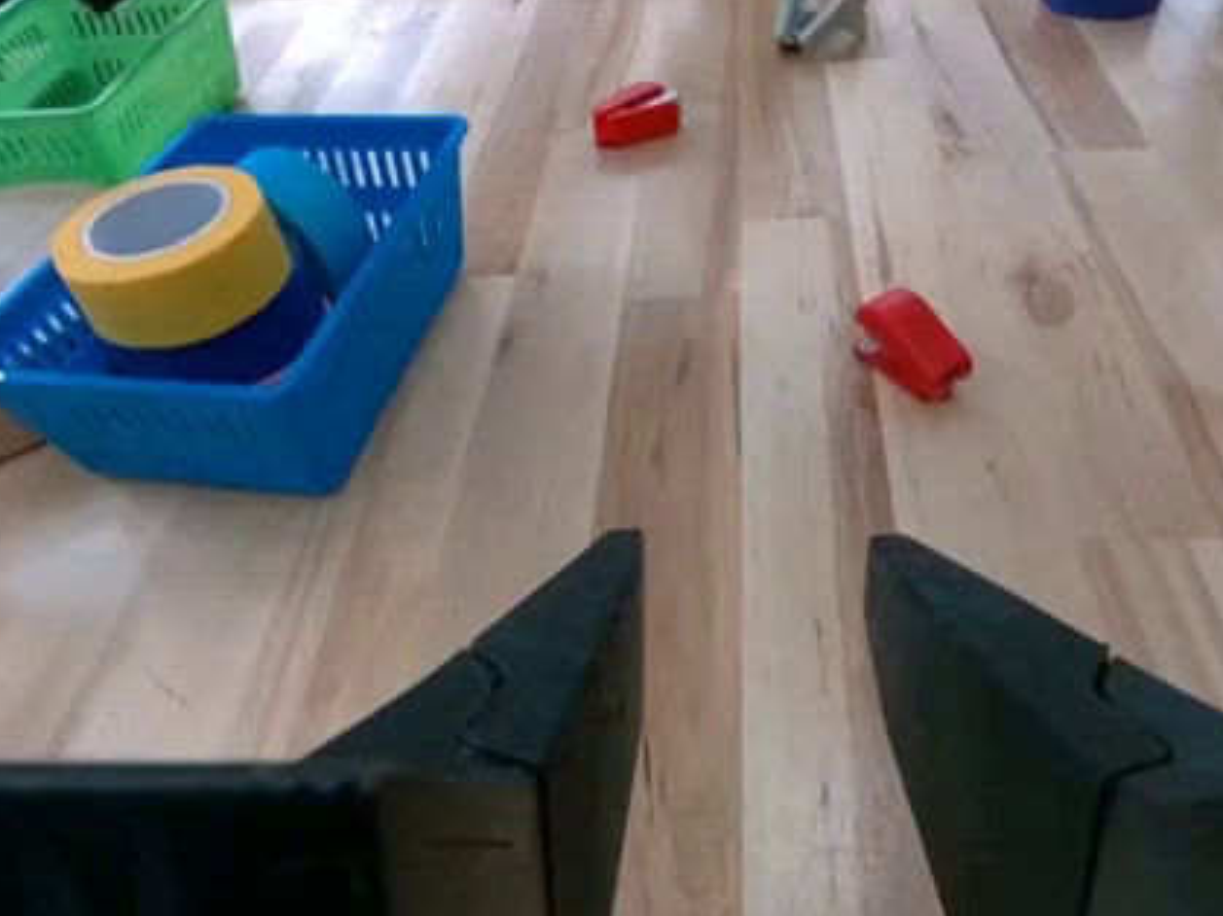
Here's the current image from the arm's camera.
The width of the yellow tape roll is 5.9cm.
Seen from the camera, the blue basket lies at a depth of 27.5cm.
